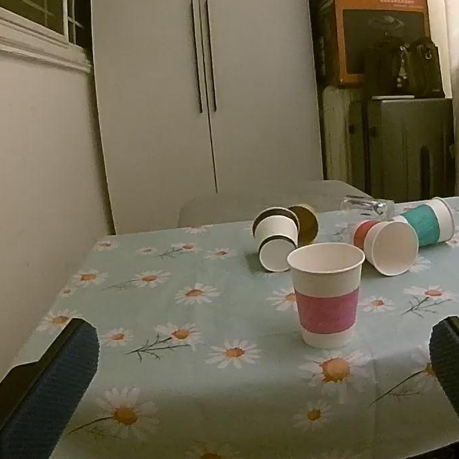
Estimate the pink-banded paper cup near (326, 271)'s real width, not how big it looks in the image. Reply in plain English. Measured across, the pink-banded paper cup near (326, 271) comes to 60 mm.
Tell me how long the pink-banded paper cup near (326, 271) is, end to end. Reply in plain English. At its longest, the pink-banded paper cup near (326, 271) measures roughly 107 mm.
